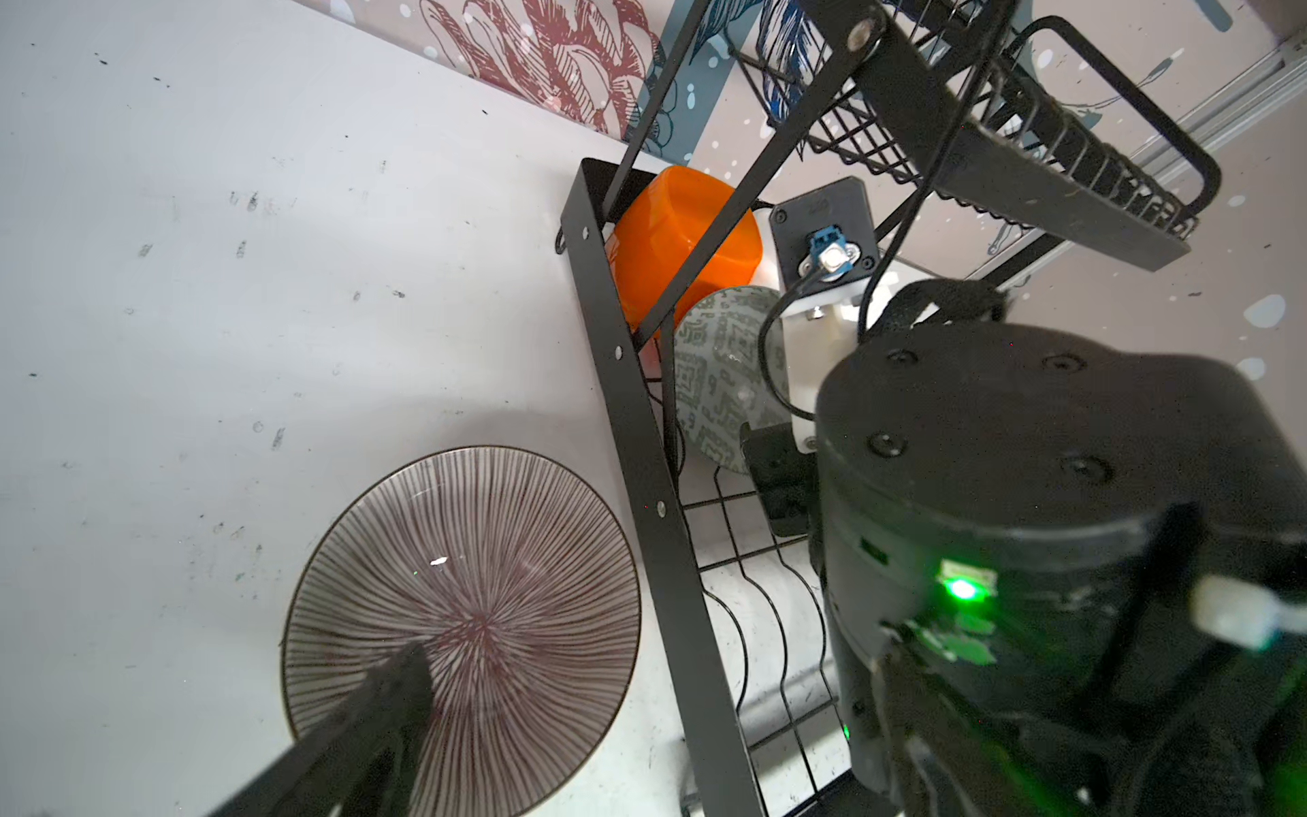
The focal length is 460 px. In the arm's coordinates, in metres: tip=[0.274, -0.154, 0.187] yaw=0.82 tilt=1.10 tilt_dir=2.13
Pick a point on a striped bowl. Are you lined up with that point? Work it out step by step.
Striped bowl: pixel (460, 621)
Going straight down, the gripper lands at: (510, 692)
Offset right in the picture ≈ -0.023 m
Offset up in the picture ≈ 0.025 m
Picture right, in the arm's axes = (cos(yaw), sin(yaw)) = (cos(0.82), sin(0.82)) = (0.682, 0.731)
Picture up, in the arm's axes = (-sin(yaw), cos(yaw)) = (-0.731, 0.682)
Move = offset right × picture right + offset up × picture up = -0.023 × (0.682, 0.731) + 0.025 × (-0.731, 0.682) = (-0.034, 0.000) m
Target = tip + move = (0.274, -0.154) + (-0.034, 0.000) = (0.240, -0.154) m
Distance to move = √((-0.034)² + 0.000²) = 0.034 m
Lined up (within 0.02 m)? 0.034 ≥ 0.02, so no
